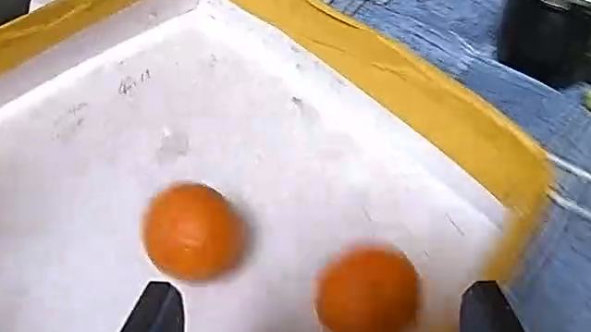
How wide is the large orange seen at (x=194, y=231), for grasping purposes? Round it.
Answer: approx. 4 cm
